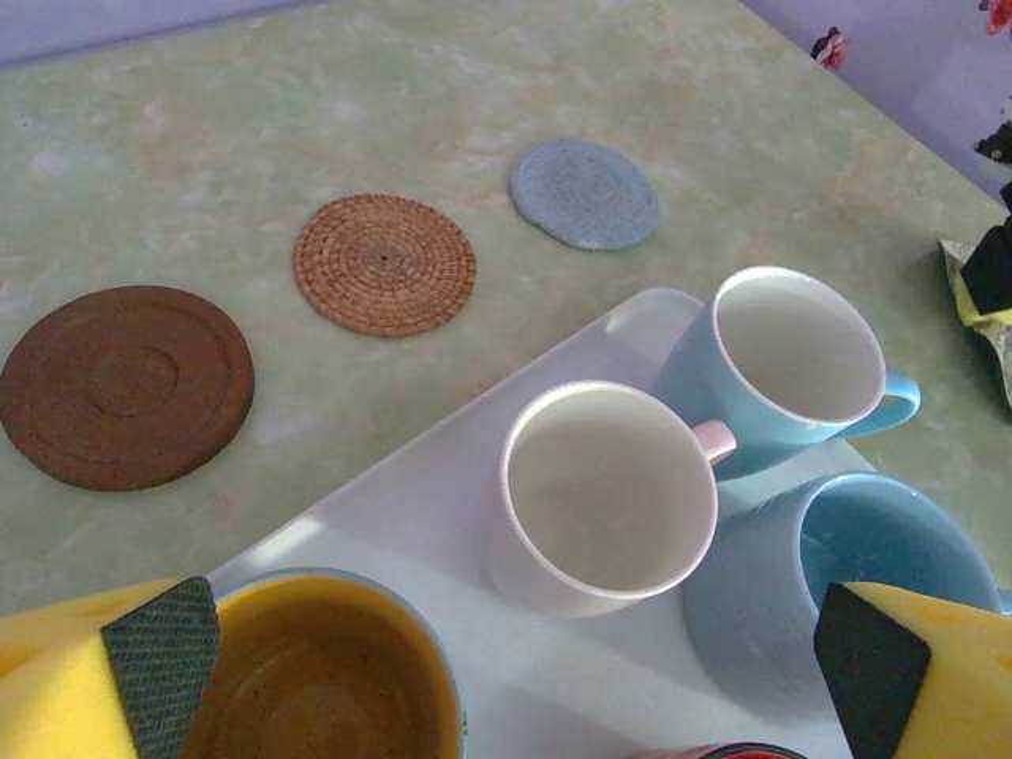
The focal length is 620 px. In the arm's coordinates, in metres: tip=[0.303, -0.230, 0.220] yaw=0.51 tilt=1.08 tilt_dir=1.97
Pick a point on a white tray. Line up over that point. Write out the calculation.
White tray: pixel (609, 687)
Spot straight below the gripper: (447, 657)
Offset right in the image ~ 0.087 m
Offset up in the image ~ 0.008 m (measured parallel to the ground, though from here the point appears below the landing spot)
Image right, in the arm's axes = (cos(yaw), sin(yaw)) = (cos(0.51), sin(0.51)) = (0.873, 0.488)
Image up, in the arm's axes = (-sin(yaw), cos(yaw)) = (-0.488, 0.873)
Move = offset right * image right + offset up * image up = 0.087 * (0.873, 0.488) + 0.008 * (-0.488, 0.873) = (0.072, 0.049) m
New position = tip + move = (0.303, -0.230) + (0.072, 0.049) = (0.375, -0.181) m
Distance to move = sqrt(0.072**2 + 0.049**2) = 0.087 m
Lined up to begin with (within 0.02 m)? 0.087 >= 0.02, so no
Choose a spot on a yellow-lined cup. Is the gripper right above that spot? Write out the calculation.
Yellow-lined cup: pixel (332, 671)
Spot straight below the gripper: (447, 657)
Offset right in the image ~ -0.036 m
Offset up in the image ~ 0.007 m (measured parallel to the ground, though from here the point appears below the landing spot)
Image right, in the arm's axes = (cos(yaw), sin(yaw)) = (cos(0.51), sin(0.51)) = (0.873, 0.488)
Image up, in the arm's axes = (-sin(yaw), cos(yaw)) = (-0.488, 0.873)
Move = offset right * image right + offset up * image up = -0.036 * (0.873, 0.488) + 0.007 * (-0.488, 0.873) = (-0.035, -0.011) m
New position = tip + move = (0.303, -0.230) + (-0.035, -0.011) = (0.268, -0.241) m
Distance to move = sqrt((-0.035)**2 + (-0.011)**2) = 0.037 m
Lined up (within 0.02 m)? 0.037 >= 0.02, so no
